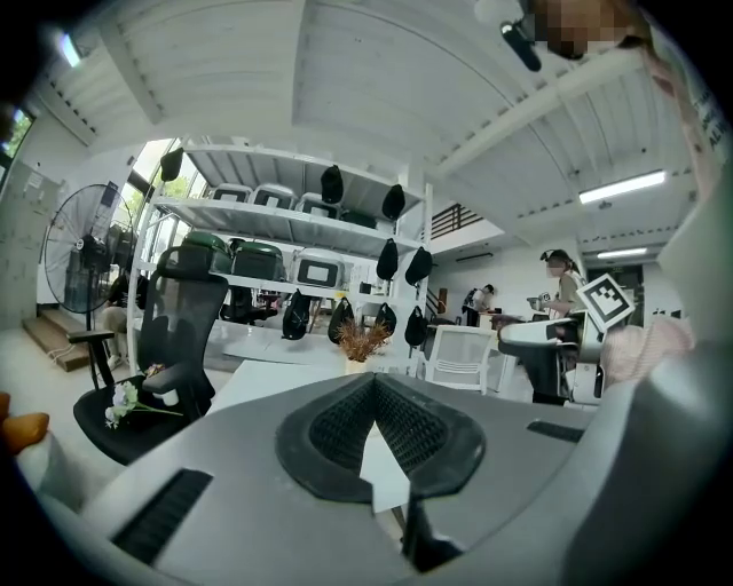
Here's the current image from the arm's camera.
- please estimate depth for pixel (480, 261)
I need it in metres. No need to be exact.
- Pixel (480, 261) sits about 4.29 metres away.
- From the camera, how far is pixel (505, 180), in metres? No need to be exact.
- Somewhere near 1.84 metres.
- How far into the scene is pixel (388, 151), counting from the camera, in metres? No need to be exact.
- Estimated at 1.71 metres.
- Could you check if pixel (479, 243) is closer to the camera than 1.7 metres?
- Nope
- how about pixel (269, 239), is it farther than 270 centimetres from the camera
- Nope
